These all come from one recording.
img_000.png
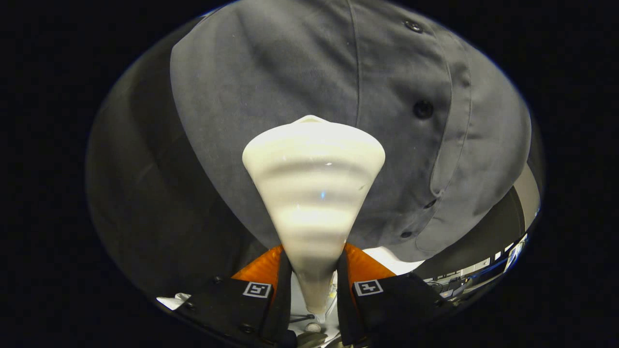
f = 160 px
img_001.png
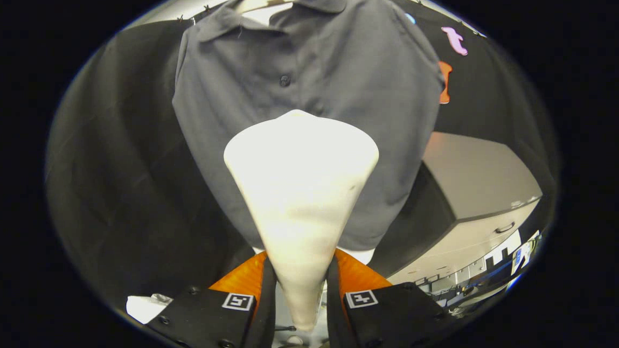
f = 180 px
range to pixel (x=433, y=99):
16.7 cm
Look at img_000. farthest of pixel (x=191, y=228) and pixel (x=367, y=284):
pixel (x=191, y=228)
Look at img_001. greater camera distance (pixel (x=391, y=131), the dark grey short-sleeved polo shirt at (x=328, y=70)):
pixel (x=391, y=131)
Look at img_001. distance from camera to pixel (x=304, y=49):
15.9 cm
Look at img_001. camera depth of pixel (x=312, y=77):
18.1 cm
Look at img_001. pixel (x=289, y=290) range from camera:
10.4 cm
